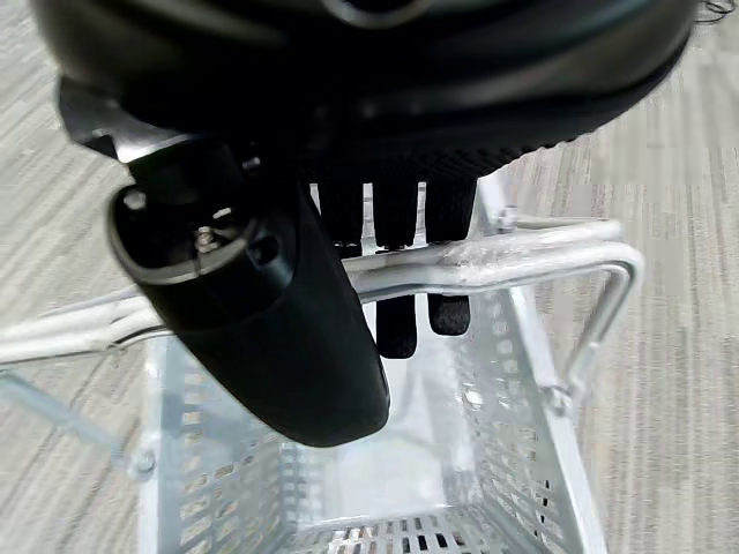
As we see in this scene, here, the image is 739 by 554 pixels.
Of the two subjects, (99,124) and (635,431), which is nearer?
(99,124)

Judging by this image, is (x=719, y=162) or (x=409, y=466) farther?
(x=719, y=162)

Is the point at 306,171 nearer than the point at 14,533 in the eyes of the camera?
Yes

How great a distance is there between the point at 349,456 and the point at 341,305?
35.9cm

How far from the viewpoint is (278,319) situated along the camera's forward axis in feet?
0.20

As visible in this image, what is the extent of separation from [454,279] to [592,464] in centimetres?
63.7

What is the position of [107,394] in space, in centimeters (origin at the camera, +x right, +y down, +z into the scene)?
(-50.9, 20.7, 68.0)

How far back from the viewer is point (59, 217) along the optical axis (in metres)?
0.95

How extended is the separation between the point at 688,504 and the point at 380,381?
0.71 metres

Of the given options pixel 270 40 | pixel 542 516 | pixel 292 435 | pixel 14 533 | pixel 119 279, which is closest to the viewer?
pixel 270 40

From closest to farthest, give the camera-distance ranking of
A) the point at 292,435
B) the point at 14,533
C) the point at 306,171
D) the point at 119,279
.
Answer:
the point at 306,171, the point at 292,435, the point at 14,533, the point at 119,279

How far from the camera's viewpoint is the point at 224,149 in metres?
0.05

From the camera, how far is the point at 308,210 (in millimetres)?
64

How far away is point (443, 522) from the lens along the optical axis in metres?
0.33

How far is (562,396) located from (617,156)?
913 mm

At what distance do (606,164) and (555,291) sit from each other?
0.46 m

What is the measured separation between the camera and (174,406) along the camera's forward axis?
0.738ft

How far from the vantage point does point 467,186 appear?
3.83 inches

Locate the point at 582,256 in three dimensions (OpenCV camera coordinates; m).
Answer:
(0.062, -0.009, 0.100)

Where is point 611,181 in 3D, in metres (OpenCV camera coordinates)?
(0.579, -0.253, 0.823)

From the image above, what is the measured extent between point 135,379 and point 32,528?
27.9 centimetres

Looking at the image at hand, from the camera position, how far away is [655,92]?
96.1 centimetres

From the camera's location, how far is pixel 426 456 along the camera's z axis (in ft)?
1.22
